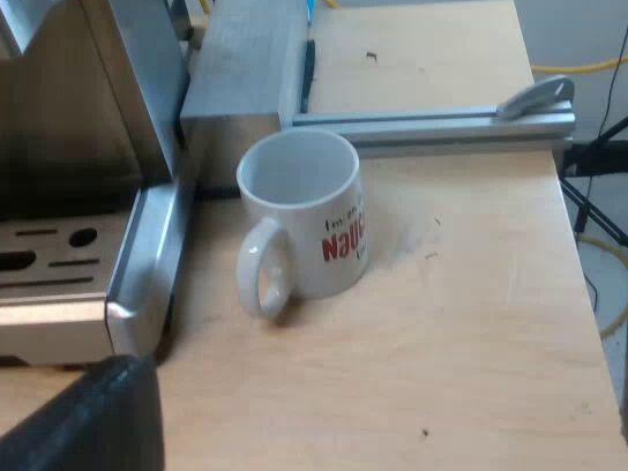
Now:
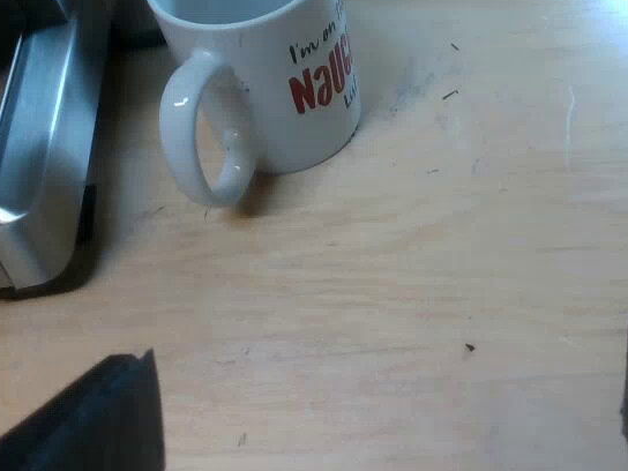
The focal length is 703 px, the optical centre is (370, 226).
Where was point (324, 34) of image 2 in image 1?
[349, 213]
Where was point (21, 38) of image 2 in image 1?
[140, 191]
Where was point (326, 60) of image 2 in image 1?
[347, 229]
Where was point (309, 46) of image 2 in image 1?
[338, 221]
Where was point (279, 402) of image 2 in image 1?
[292, 458]
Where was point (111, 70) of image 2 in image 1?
[191, 213]
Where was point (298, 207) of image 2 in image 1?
[316, 324]
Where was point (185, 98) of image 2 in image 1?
[255, 248]
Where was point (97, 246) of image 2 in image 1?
[172, 339]
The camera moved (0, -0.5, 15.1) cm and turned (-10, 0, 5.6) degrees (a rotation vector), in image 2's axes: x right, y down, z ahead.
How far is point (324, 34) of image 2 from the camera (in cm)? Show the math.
Match in image 1: (349, 213)
Lens distortion: small
Without the rotation = (349, 213) rotated by (10, 0, -5.6) degrees = (341, 91)
Shift in y = 91 − 34 = 57 px
Pixels from centre = 91 − 226 = -135 px
Depth = (focal length × move down − pixels from centre × move ahead) / shift = (703 × (-0.5) − (-135) × 15.1) / 57 = (-351.5 − (-2038.5)) / 57 = 1687 / 57 = 29.6 cm
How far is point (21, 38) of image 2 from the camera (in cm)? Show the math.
Match in image 1: (140, 191)
Lens distortion: small
Without the rotation = (140, 191) rotated by (10, 0, -5.6) degrees = (127, 89)
Shift in x = 127 − 21 = 106 px
Pixels from centre = 127 − 370 = -243 px
Depth = (focal length × move right − pixels from centre × move ahead) / shift = (703 × 0 − (-243) × 15.1) / 106 = (0 − (-3669.3)) / 106 = 3669.3 / 106 = 34.6 cm
